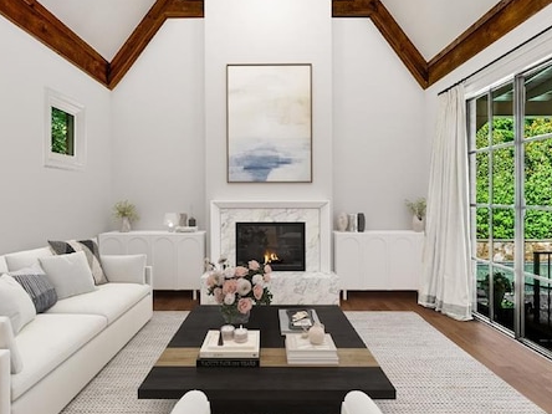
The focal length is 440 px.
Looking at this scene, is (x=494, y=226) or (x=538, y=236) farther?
(x=494, y=226)

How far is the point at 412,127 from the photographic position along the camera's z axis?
19.4ft

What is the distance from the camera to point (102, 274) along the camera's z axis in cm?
410

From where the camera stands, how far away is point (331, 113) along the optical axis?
5410 mm

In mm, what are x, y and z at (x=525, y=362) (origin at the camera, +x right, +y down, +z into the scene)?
(1862, 1158, 3387)

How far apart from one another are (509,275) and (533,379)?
1243 millimetres

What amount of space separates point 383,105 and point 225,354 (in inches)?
174

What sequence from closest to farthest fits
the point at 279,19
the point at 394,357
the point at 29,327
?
1. the point at 29,327
2. the point at 394,357
3. the point at 279,19

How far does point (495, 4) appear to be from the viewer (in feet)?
13.2

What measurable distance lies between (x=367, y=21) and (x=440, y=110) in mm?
1787

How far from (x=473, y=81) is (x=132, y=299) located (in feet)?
12.6

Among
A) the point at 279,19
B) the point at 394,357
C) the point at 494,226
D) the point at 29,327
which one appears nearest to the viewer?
the point at 29,327

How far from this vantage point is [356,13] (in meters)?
5.86

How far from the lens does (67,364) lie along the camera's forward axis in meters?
2.56

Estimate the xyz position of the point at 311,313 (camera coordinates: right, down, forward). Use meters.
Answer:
(0.25, 0.77, 3.22)

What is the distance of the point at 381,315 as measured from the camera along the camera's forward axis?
4690mm

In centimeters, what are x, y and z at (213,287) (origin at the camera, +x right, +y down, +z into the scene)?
(-40, 51, 284)

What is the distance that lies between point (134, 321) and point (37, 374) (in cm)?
159

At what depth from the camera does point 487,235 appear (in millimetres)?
4489

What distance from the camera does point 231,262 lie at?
5.32 m

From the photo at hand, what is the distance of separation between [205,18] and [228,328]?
4002 mm

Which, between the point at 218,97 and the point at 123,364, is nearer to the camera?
the point at 123,364

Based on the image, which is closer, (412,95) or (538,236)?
(538,236)
